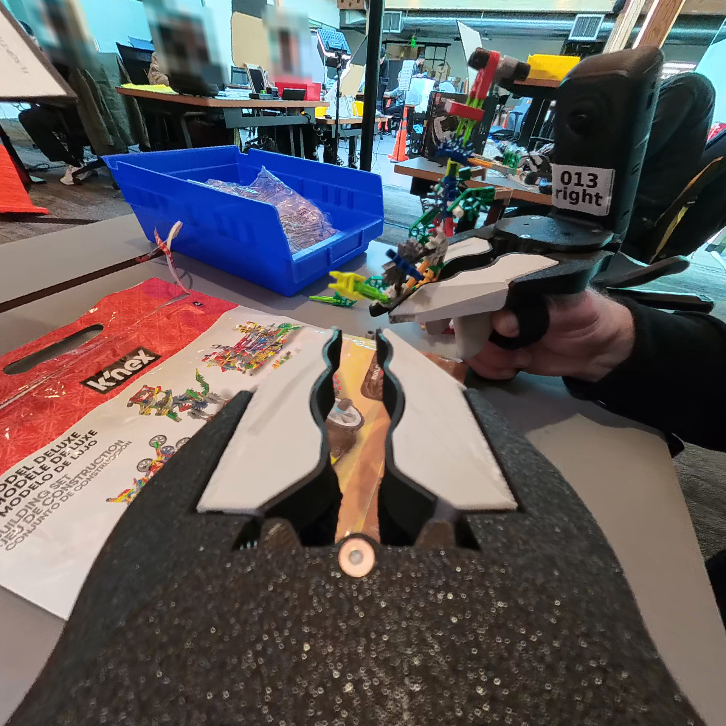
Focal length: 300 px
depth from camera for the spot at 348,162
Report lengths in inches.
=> 144.0 in
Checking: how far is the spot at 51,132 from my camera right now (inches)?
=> 103.6 in
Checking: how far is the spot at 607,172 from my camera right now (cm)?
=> 17.7 cm
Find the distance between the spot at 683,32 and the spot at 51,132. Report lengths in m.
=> 7.604 m
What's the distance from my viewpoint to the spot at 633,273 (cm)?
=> 27.3 cm
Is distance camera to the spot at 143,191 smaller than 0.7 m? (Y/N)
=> Y
